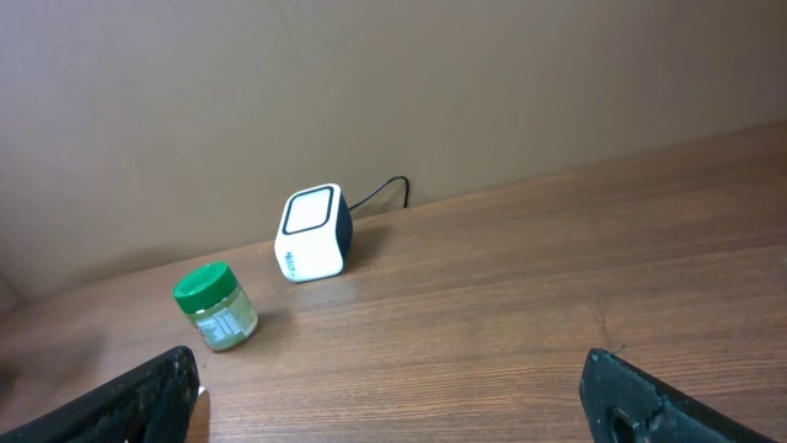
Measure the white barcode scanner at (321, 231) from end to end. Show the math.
True span: about 10.9 cm
Opposite edges: (275, 243), (352, 224)
Span in the image = sqrt((352 - 275)^2 + (243 - 224)^2) = 79 px
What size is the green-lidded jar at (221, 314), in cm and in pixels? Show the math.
True span: about 9.8 cm
Opposite edges: (194, 270), (238, 342)
Span in the image = sqrt((238 - 194)^2 + (342 - 270)^2) = 84 px
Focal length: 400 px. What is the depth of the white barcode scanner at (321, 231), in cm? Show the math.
Distance = focal length * true span / span in the image = 400 * 10.9 / 79 = 55.2 cm
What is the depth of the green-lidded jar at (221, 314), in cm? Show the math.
Distance = focal length * true span / span in the image = 400 * 9.8 / 84 = 46.7 cm
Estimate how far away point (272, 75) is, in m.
0.587
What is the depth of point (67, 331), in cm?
65.4
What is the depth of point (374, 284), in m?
0.477
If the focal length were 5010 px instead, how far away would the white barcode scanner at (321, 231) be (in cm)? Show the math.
Distance = focal length * true span / span in the image = 5010 * 10.9 / 79 = 691.3 cm
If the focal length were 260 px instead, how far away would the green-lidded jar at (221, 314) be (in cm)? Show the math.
Distance = focal length * true span / span in the image = 260 * 9.8 / 84 = 30.3 cm
